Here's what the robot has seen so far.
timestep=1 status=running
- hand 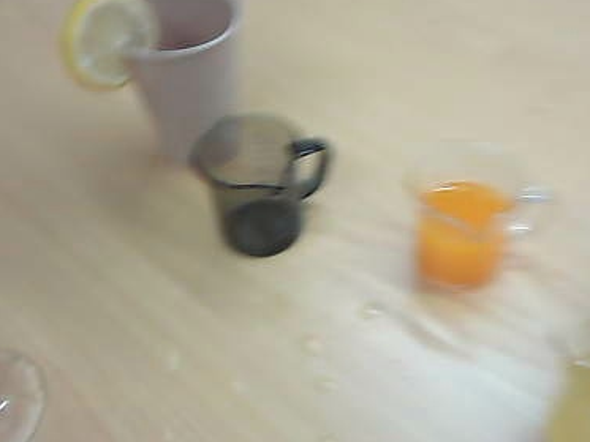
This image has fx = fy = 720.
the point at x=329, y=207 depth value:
43.6 centimetres.
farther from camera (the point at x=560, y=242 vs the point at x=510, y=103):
The point at x=510, y=103.
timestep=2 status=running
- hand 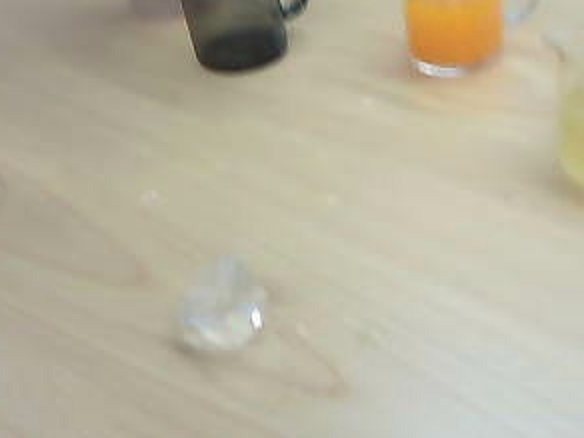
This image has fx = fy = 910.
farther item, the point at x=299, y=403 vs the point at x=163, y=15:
The point at x=163, y=15.
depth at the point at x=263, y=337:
33.2 centimetres.
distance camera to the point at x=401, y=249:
35.6 centimetres.
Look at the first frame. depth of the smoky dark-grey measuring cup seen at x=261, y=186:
37.3 centimetres.
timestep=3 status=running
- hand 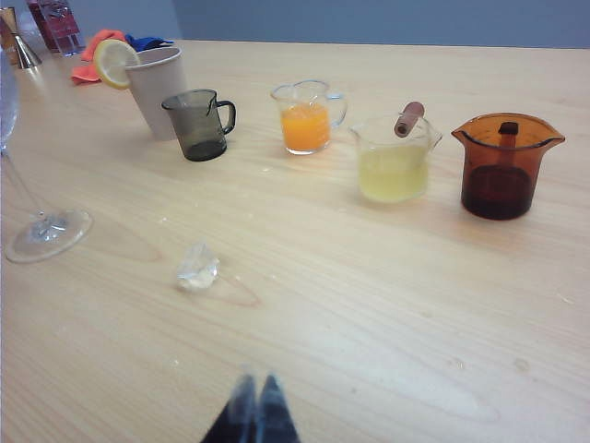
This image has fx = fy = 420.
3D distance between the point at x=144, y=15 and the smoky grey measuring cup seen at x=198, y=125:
232.1 centimetres.
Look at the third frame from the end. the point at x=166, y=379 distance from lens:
37.2 centimetres.
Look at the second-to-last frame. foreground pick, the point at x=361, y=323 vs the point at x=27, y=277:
The point at x=361, y=323.
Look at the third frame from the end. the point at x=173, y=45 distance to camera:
44.5 centimetres.
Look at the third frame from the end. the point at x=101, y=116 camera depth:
51.0 centimetres.
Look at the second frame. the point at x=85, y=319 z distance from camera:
35.7 centimetres.
